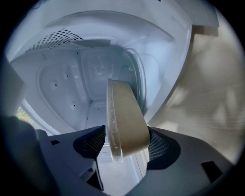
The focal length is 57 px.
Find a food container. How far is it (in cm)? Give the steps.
Position in the image: (126, 114)
Endpoints: (106, 121), (142, 113)
Span in pixels = sqrt((142 - 106)^2 + (121 - 113)^2) = 37 px
True span ≈ 5.2 cm
Distance = focal length * true span / span in pixels = 57 * 5.2 / 37 = 8.0 cm
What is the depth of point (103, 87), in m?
0.321
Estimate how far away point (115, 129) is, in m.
0.065
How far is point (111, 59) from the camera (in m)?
0.231
